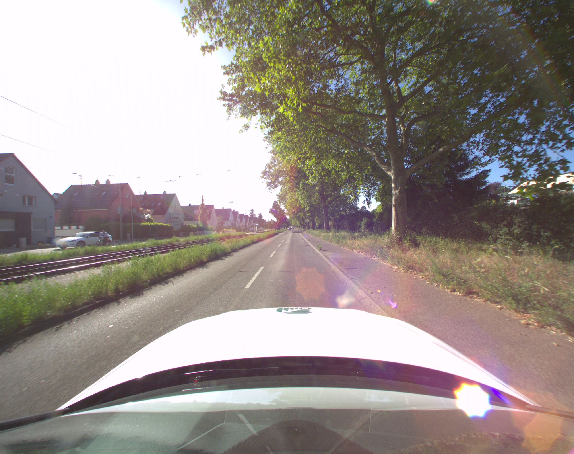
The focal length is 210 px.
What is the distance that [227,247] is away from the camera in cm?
1299

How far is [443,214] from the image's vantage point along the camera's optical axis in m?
14.1

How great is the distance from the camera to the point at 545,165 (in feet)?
12.6

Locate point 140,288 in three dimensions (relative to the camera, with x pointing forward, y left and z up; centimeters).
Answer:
(554, 388, -160)

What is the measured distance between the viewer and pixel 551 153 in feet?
11.8

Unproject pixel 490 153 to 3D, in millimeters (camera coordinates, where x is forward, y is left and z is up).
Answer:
(4376, -4073, 1442)

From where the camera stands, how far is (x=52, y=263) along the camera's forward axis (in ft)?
37.8

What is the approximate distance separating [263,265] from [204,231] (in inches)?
2140

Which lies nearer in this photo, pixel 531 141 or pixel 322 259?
pixel 531 141

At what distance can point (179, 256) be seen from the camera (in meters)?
9.28

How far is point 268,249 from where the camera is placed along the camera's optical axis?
15.6m

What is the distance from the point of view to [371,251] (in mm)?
9963

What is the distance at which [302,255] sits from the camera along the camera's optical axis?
1220 cm

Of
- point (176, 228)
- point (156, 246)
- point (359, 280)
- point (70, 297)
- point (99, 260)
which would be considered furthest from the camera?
point (176, 228)

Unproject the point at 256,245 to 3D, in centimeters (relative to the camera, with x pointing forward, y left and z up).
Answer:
(1954, 314, -180)

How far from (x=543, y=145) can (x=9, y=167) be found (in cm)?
4011

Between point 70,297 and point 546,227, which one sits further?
point 546,227

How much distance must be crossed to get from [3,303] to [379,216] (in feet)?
93.0

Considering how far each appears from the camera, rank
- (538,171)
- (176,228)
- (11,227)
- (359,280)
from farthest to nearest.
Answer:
(176,228), (11,227), (359,280), (538,171)

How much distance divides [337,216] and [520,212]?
45216mm

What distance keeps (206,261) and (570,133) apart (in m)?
11.3

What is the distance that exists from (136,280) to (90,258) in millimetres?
11922

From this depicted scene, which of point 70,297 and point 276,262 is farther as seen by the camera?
point 276,262
